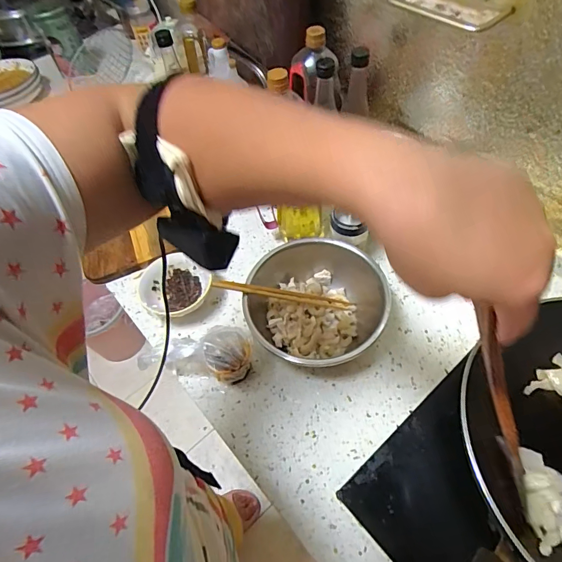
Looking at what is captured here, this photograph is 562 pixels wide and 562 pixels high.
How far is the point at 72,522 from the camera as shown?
19.8 cm

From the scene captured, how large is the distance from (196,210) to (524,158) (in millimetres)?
576

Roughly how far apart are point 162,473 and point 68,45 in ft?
3.831

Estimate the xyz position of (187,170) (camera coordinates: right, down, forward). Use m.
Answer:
(-0.056, -0.067, 0.237)

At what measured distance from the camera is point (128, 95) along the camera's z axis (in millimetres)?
255

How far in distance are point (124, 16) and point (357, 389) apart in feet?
4.024

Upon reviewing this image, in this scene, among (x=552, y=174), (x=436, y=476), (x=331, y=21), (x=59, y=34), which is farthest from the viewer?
(x=59, y=34)

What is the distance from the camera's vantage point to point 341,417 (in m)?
0.574

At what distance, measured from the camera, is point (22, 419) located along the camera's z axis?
0.200 m

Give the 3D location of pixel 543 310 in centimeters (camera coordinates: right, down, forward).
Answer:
(31.2, 3.6, 47.1)

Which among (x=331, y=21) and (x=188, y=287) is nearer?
(x=188, y=287)

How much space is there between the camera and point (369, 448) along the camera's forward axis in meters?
0.546

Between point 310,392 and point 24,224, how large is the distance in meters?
0.467

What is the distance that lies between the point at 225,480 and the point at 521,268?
1.252 m

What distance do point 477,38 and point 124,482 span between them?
68.1cm

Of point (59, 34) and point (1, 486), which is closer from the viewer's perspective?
point (1, 486)

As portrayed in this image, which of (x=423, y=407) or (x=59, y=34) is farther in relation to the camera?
(x=59, y=34)

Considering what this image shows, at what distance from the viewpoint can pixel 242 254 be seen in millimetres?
738

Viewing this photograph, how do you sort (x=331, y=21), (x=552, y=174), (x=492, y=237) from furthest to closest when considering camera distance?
(x=331, y=21), (x=552, y=174), (x=492, y=237)

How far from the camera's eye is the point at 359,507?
498 millimetres

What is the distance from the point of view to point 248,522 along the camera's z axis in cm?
115.9

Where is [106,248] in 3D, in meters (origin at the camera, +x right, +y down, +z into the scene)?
(-0.321, -0.060, 0.729)

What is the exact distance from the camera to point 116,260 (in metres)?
0.742
